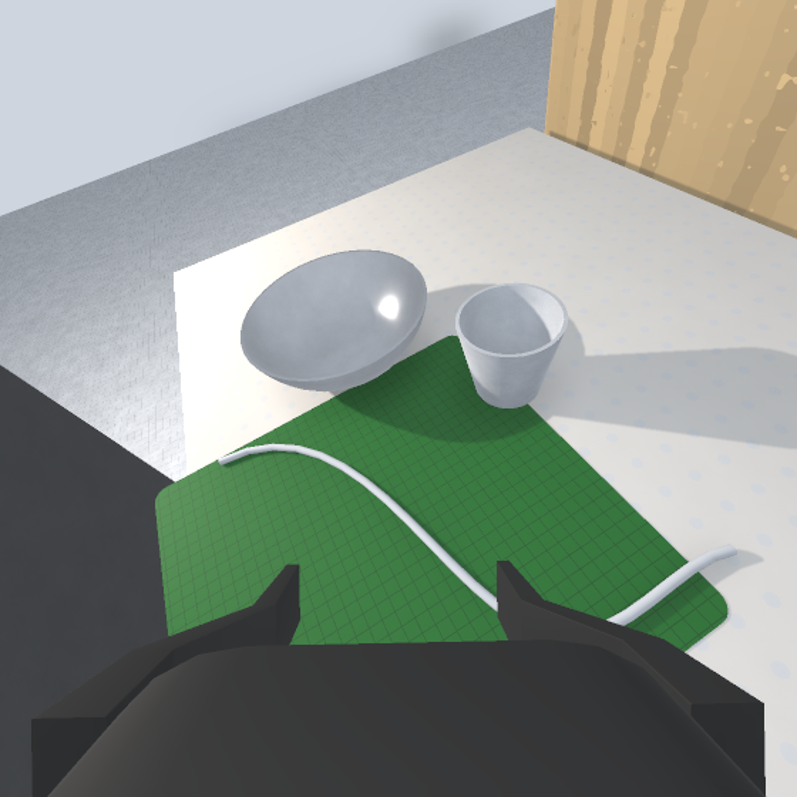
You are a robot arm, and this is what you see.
<question>Seen from my wrist camera, is the cup near x=510, y=332 above or below my line, and how far? No need to be exact.</question>
<answer>Up by 12 cm</answer>
<question>What's the approach distance from the fingertips to the bowl near x=335, y=320? No need to be exact.</question>
<answer>33 cm</answer>
<question>Fingertips: closer than 63 cm to the spot at x=366, y=322?</question>
<answer>Yep</answer>
<question>Which one is the hand closer to, the spot at x=191, y=607 or the spot at x=246, y=353?</question>
<answer>The spot at x=191, y=607</answer>
<question>Determine, in the wrist camera frame, whether the TCP must shift up or down to point straight at the bowl near x=335, y=320.</question>
<answer>Up</answer>
<question>How far is the cup near x=510, y=332 from me, looking through this camera? No need to be exact.</question>
<answer>36 cm</answer>
<question>On which side, left or right, of the fingers is the cup near x=510, y=332?</question>
<answer>Right</answer>
<question>Am I to the right of the bowl near x=335, y=320, meaning I should slide left?</question>
<answer>Yep</answer>
